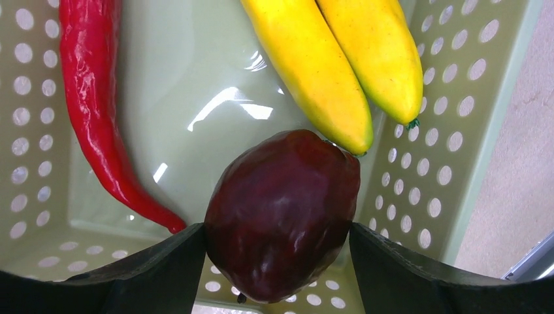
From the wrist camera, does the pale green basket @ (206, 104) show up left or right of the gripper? Left
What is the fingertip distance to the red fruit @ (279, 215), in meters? Around 0.040 m
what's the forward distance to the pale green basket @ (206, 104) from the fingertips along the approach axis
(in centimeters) Around 6.9 cm
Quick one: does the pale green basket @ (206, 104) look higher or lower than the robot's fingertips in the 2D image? Higher
